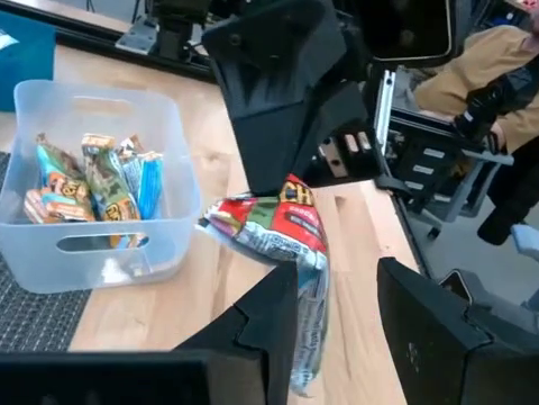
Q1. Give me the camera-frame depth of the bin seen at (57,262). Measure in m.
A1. 0.253m.

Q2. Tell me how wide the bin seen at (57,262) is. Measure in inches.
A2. 5.7in.

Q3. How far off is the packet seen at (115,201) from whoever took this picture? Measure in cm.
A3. 31.6cm.

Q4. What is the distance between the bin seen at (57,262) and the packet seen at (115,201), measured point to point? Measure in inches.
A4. 3.0in.

